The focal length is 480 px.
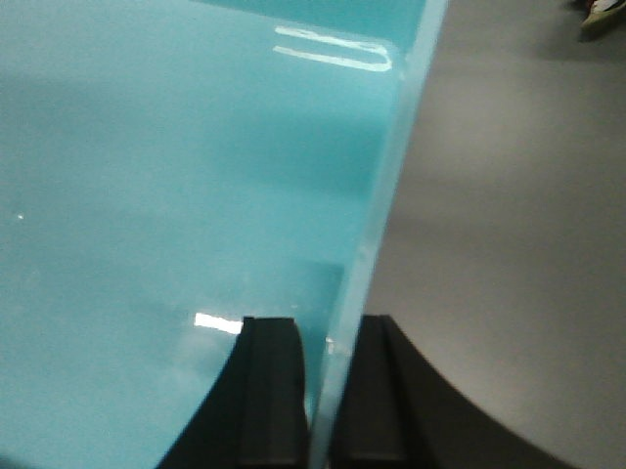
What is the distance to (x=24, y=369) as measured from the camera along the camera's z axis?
0.20m

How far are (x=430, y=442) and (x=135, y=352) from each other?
0.504ft

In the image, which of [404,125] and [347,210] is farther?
[347,210]

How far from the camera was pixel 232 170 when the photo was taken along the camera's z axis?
0.662 feet

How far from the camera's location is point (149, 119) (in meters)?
0.21

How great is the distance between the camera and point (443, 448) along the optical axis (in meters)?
0.06

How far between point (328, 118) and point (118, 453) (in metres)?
0.16

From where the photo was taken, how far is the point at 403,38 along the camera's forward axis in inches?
8.12

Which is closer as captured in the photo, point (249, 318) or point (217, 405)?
point (217, 405)

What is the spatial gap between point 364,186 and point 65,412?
15.7cm

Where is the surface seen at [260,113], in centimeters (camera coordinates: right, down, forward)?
(-2.1, -4.5, 20.5)

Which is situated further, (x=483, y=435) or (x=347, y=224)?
(x=347, y=224)

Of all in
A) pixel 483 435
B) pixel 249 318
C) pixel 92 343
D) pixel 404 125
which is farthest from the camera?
pixel 92 343

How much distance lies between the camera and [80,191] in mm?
208

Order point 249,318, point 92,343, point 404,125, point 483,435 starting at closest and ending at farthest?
point 483,435 < point 249,318 < point 404,125 < point 92,343

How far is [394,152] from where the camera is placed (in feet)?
0.47

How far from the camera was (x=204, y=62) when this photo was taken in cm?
21.3

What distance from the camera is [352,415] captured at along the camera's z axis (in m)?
0.08

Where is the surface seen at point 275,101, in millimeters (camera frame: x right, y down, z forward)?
(-15, -51, 207)

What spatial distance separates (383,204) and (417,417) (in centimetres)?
7.2

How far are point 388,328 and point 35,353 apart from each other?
169mm

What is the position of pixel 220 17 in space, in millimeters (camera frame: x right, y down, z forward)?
(-40, -90, 214)
